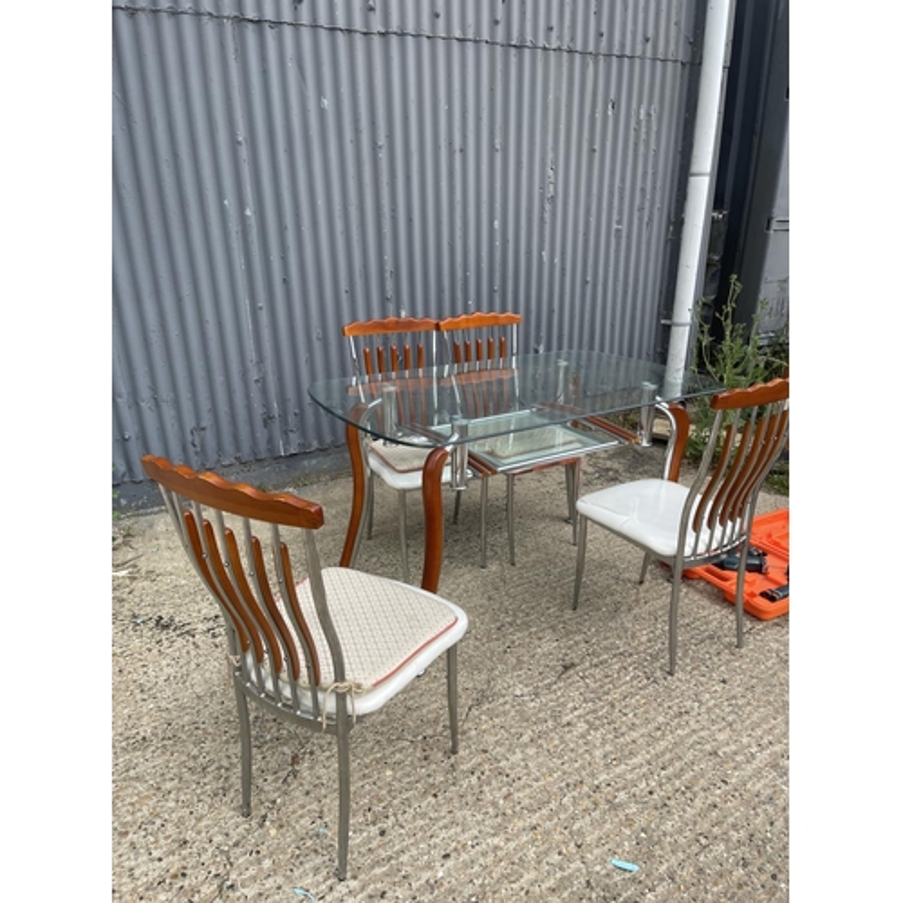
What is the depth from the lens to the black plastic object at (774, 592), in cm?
244.1
